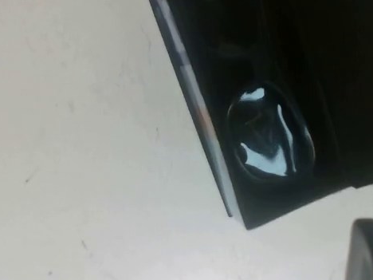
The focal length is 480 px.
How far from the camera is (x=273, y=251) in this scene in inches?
11.48

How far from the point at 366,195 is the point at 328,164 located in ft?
0.20

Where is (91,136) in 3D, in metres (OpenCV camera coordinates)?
(-0.052, -0.002, 0.263)

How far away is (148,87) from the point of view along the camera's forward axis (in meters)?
0.27

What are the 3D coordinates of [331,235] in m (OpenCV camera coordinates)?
(0.091, 0.060, 0.297)

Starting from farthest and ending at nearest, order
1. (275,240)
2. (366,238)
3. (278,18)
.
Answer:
(275,240), (278,18), (366,238)

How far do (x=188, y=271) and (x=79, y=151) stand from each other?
9.5 centimetres

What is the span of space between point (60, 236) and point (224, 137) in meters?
0.11

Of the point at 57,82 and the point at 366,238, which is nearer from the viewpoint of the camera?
the point at 366,238

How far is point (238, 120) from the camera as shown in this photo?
24.5cm

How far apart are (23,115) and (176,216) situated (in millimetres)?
100

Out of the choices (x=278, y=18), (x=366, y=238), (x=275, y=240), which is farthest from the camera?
(x=275, y=240)

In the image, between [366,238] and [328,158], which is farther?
[328,158]

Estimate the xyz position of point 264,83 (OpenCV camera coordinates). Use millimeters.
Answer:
(39, -29, 243)

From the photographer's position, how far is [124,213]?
272 millimetres

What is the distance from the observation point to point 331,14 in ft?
0.78

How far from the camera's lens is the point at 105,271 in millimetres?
274

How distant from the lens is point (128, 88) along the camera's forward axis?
26.4cm

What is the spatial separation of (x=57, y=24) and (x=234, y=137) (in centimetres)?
10.8

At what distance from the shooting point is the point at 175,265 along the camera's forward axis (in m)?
0.28

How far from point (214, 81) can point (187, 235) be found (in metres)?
0.10

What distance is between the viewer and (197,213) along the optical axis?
0.28 m
